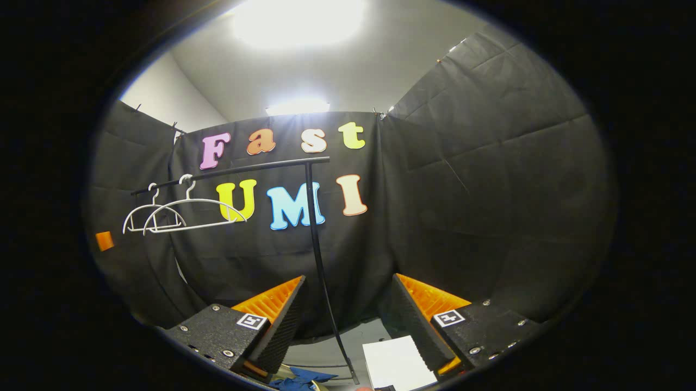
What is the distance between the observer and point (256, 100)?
214.6 centimetres

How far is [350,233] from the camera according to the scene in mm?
1093

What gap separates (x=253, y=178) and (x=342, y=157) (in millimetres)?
640

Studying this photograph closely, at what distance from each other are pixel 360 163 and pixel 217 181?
3.457 ft

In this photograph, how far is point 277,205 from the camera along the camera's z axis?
1.020m

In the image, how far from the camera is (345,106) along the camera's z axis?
287.8 cm

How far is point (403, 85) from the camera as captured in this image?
7.430ft

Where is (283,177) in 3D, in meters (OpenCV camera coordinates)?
(-0.436, -0.163, 1.075)

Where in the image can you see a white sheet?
[397,361]

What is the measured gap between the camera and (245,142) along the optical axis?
107.0 cm

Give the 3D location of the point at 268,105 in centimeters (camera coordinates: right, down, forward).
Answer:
(-143.5, -187.6, 238.8)

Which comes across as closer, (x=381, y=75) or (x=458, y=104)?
(x=458, y=104)

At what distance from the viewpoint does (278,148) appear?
3.657 ft

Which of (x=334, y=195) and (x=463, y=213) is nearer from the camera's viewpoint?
(x=463, y=213)

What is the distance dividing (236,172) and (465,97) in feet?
2.851

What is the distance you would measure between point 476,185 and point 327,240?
874mm

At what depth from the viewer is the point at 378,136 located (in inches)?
50.72

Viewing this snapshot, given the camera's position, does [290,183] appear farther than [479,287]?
Yes
